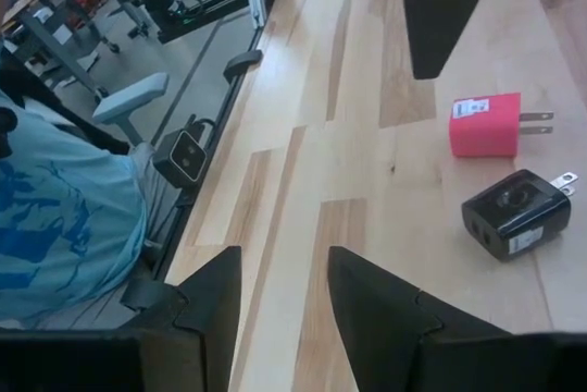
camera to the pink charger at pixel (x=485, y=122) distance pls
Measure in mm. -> roughly 226 millimetres
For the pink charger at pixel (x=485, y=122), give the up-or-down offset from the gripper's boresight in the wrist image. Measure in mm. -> up 22 millimetres
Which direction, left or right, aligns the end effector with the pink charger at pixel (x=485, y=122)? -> right
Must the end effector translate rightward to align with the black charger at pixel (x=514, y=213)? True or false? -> true
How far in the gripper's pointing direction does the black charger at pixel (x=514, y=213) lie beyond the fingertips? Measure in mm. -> roughly 74 millimetres
